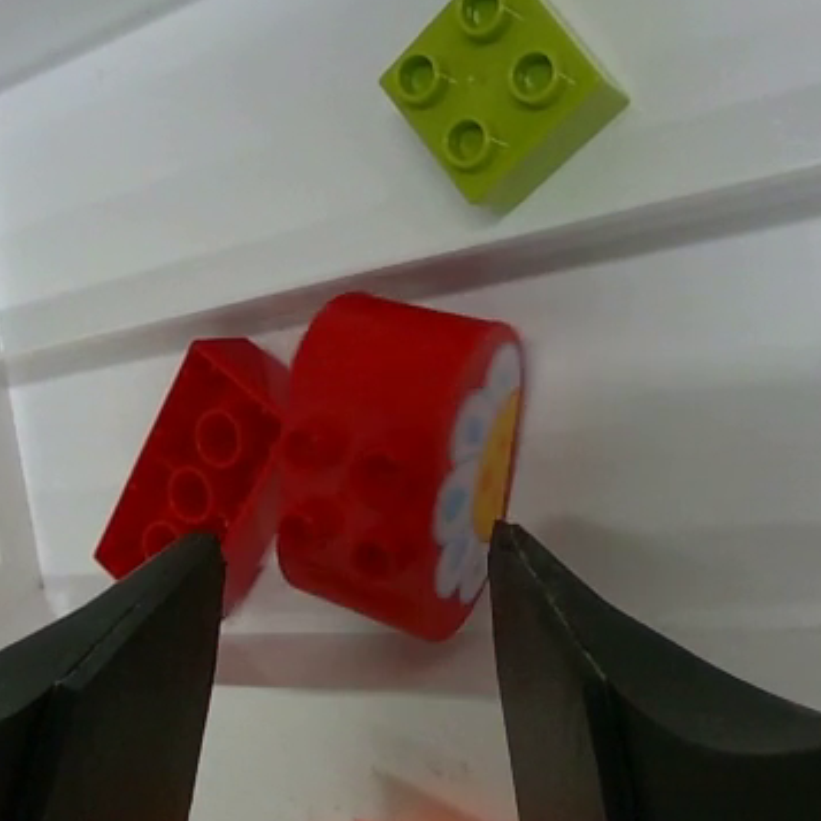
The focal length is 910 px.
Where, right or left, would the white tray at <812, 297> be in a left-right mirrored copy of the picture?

left

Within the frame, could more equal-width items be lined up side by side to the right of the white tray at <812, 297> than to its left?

no

